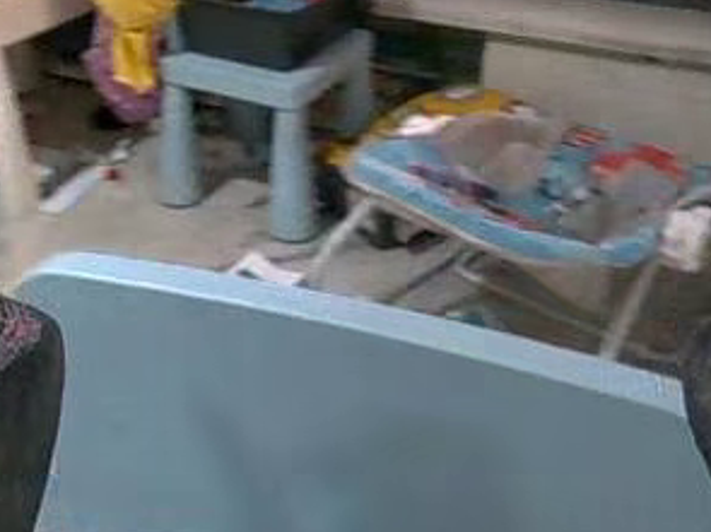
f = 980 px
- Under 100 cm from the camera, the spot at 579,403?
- Yes
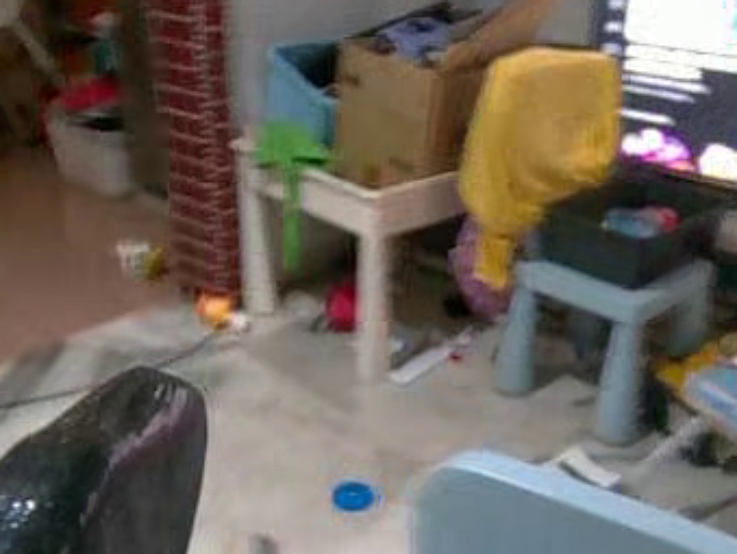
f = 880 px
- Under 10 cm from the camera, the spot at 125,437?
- Yes
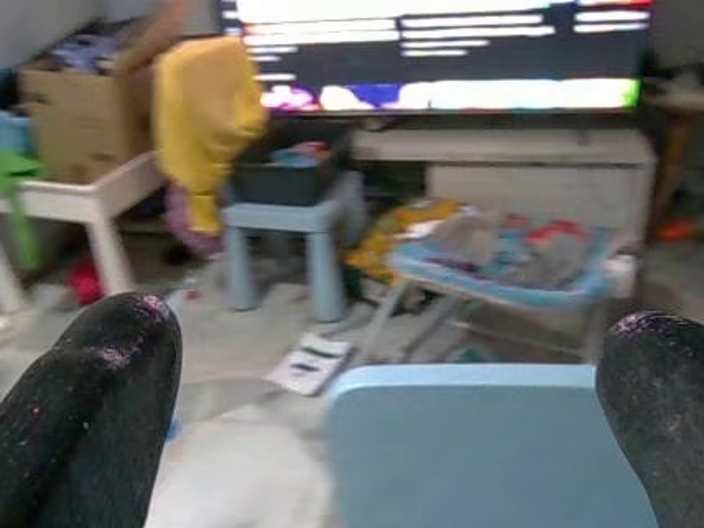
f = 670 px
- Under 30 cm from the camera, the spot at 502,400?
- No
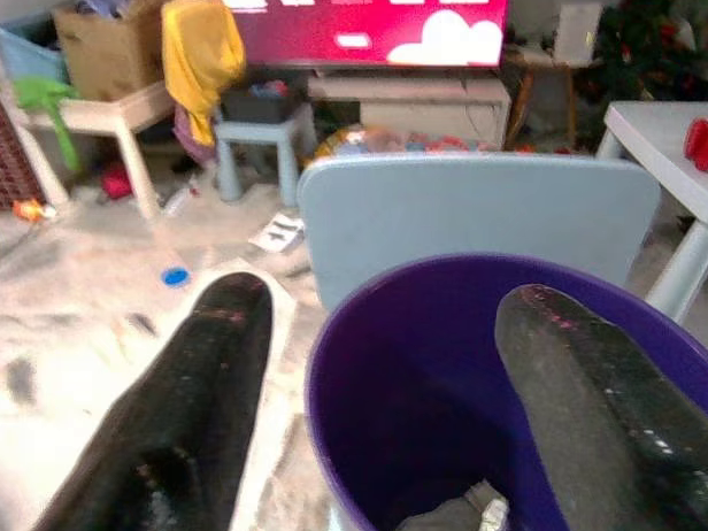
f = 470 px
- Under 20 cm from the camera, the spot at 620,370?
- Yes
